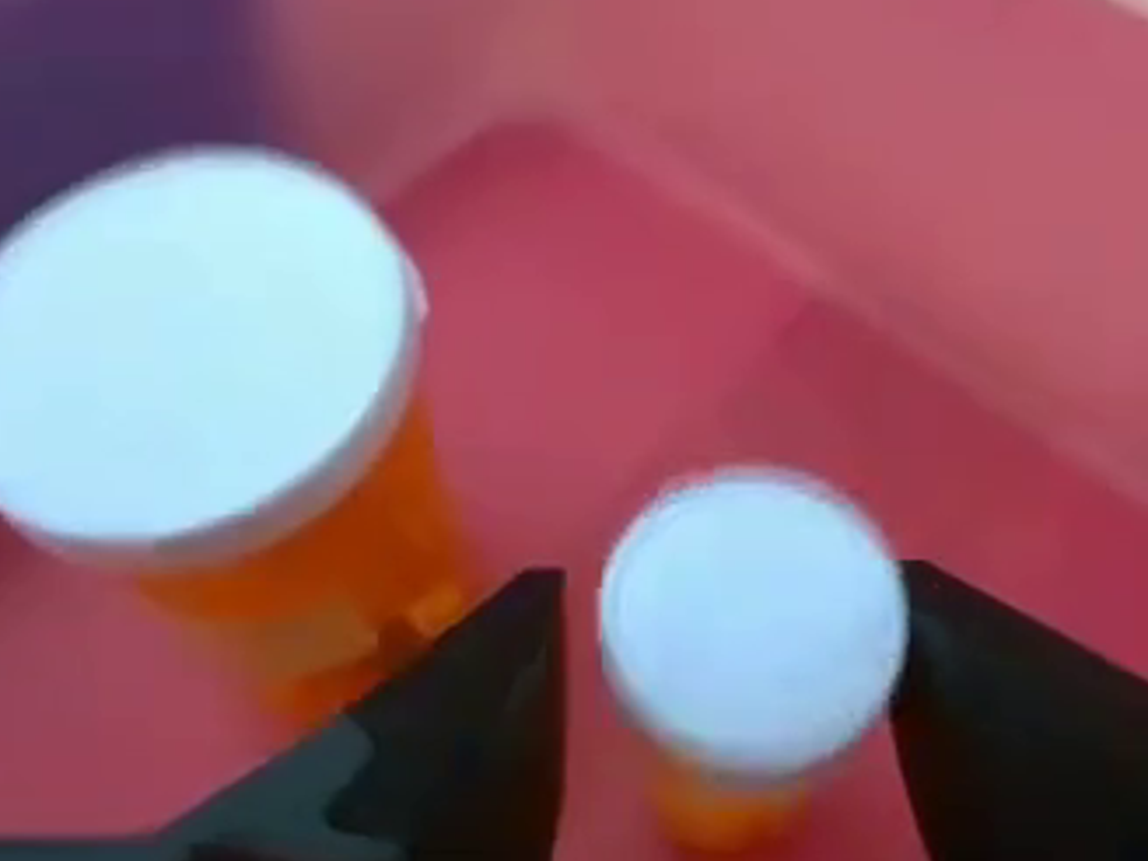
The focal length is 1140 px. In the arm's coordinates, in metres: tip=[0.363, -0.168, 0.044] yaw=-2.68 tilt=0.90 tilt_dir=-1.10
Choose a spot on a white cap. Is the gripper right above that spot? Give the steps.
White cap: pixel (754, 586)
Spot straight below the gripper: (717, 614)
Offset right in the image ≈ 0.002 m
Offset up in the image ≈ -0.002 m
Image right, in the arm's axes = (cos(yaw), sin(yaw)) = (cos(-2.68), sin(-2.68)) = (-0.895, -0.445)
Image up, in the arm's axes = (-sin(yaw), cos(yaw)) = (0.445, -0.895)
Move = offset right * image right + offset up * image up = 0.002 * (-0.895, -0.445) + (-0.002) * (0.445, -0.895) = (-0.003, 0.001) m
New position = tip + move = (0.363, -0.168) + (-0.003, 0.001) = (0.360, -0.167) m
Distance to move = sqrt((-0.003)^2 + 0.001^2) = 0.003 m
Lined up (within 0.02 m)? 0.003 < 0.02, so yes
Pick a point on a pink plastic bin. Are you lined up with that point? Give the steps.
Pink plastic bin: pixel (855, 218)
Spot straight below the gripper: (717, 614)
Offset right in the image ≈ 0.029 m
Offset up in the image ≈ 0.086 m
Image right, in the arm's axes = (cos(yaw), sin(yaw)) = (cos(-2.68), sin(-2.68)) = (-0.895, -0.445)
Image up, in the arm's axes = (-sin(yaw), cos(yaw)) = (0.445, -0.895)
Move = offset right * image right + offset up * image up = 0.029 * (-0.895, -0.445) + 0.086 * (0.445, -0.895) = (0.012, -0.090) m
New position = tip + move = (0.363, -0.168) + (0.012, -0.090) = (0.375, -0.258) m
Distance to move = sqrt(0.012^2 + (-0.090)^2) = 0.091 m
Lined up (within 0.02 m)? 0.091 >= 0.02, so no
